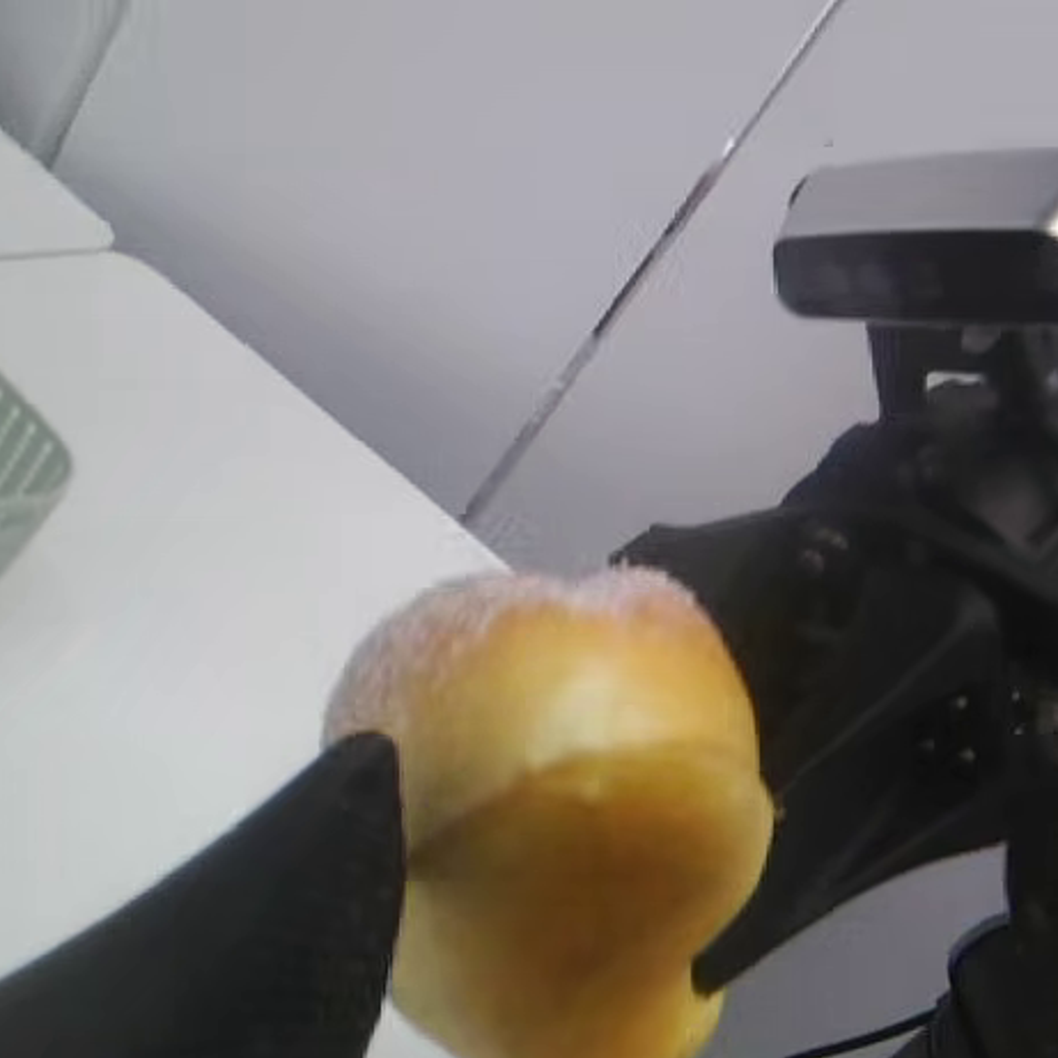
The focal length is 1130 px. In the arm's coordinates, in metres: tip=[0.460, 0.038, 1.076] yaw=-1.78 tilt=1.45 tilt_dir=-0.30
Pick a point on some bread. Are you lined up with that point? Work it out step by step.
Bread: at (561, 829)
Where the gripper would land if lowered straight down: (708, 810)
Gap right in the picture ≈ -0.014 m
Gap up in the picture ≈ -0.007 m
Picture right, in the arm's axes = (cos(yaw), sin(yaw)) = (cos(-1.78), sin(-1.78)) = (-0.208, -0.978)
Picture up, in the arm's axes = (-sin(yaw), cos(yaw)) = (0.978, -0.208)
Move = gap right × picture right + gap up × picture up = -0.014 × (-0.208, -0.978) + (-0.007) × (0.978, -0.208) = (-0.004, 0.015) m
New position = tip + move = (0.460, 0.038) + (-0.004, 0.015) = (0.456, 0.053) m
Distance to move = √((-0.004)² + 0.015²) = 0.016 m
Lined up (within 0.02 m)? 0.016 < 0.02, so yes
